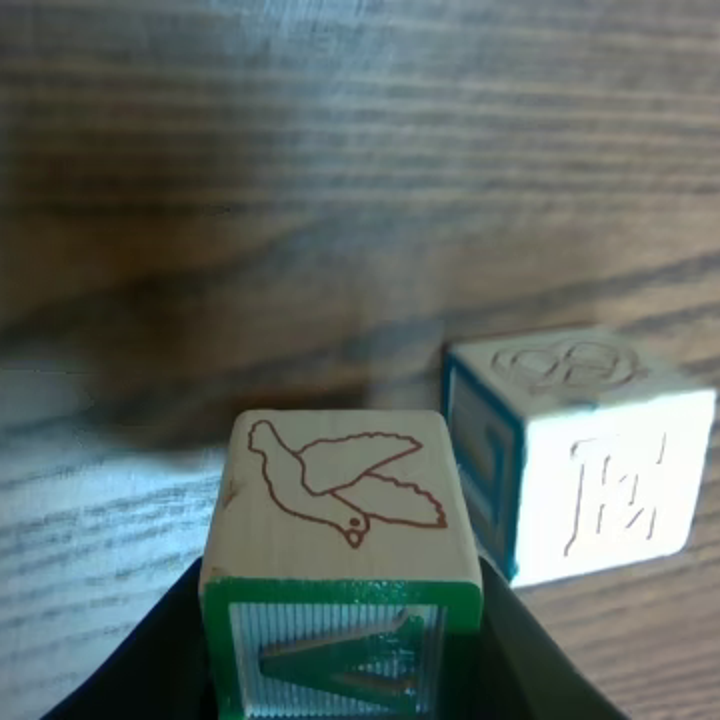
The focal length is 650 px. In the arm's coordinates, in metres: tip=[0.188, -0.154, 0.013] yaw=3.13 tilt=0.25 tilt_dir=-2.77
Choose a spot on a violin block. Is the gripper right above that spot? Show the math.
Violin block: at (339, 577)
Going straight down, the gripper lands at: (325, 591)
Gap right in the picture ≈ -0.003 m
Gap up in the picture ≈ 0.019 m
Picture right, in the arm's axes = (cos(yaw), sin(yaw)) = (cos(3.13), sin(3.13)) = (-1.000, 0.012)
Picture up, in the arm's axes = (-sin(yaw), cos(yaw)) = (-0.012, -1.000)
Move = gap right × picture right + gap up × picture up = -0.003 × (-1.000, 0.012) + 0.019 × (-0.012, -1.000) = (0.003, -0.019) m
Target = tip + move = (0.188, -0.154) + (0.003, -0.019) = (0.191, -0.173) m
Distance to move = √(0.003² + (-0.019)²) = 0.019 m
Lined up (within 0.02 m)? 0.019 < 0.02, so yes
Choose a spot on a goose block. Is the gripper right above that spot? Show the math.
Goose block: at (579, 419)
Going straight down, the gripper lands at: (325, 591)
Gap right in the picture ≈ 0.035 m
Gap up in the picture ≈ 0.026 m
Picture right, in the arm's axes = (cos(yaw), sin(yaw)) = (cos(3.13), sin(3.13)) = (-1.000, 0.012)
Picture up, in the arm's axes = (-sin(yaw), cos(yaw)) = (-0.012, -1.000)
Move = gap right × picture right + gap up × picture up = 0.035 × (-1.000, 0.012) + 0.026 × (-0.012, -1.000) = (-0.035, -0.026) m
Target = tip + move = (0.188, -0.154) + (-0.035, -0.026) = (0.153, -0.180) m
Distance to move = √((-0.035)² + (-0.026)²) = 0.044 m
Lined up (within 0.02 m)? 0.044 ≥ 0.02, so no
